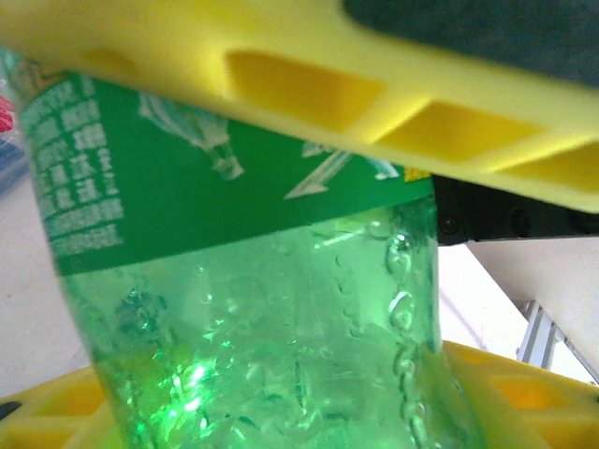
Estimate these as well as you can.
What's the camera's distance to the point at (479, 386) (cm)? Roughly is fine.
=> Seen from the camera, the point at (479, 386) lies at a depth of 7 cm.
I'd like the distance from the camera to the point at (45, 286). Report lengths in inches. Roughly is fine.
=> In this image, the depth of the point at (45, 286) is roughly 9 in.
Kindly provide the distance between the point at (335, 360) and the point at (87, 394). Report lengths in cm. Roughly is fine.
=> The distance separating the point at (335, 360) and the point at (87, 394) is roughly 5 cm.
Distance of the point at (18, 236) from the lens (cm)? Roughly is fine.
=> Along the camera's viewing axis, the point at (18, 236) is 25 cm out.
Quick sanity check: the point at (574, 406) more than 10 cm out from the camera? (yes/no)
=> No.
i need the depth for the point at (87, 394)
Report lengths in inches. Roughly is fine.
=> The point at (87, 394) appears at a camera distance of 3 in.
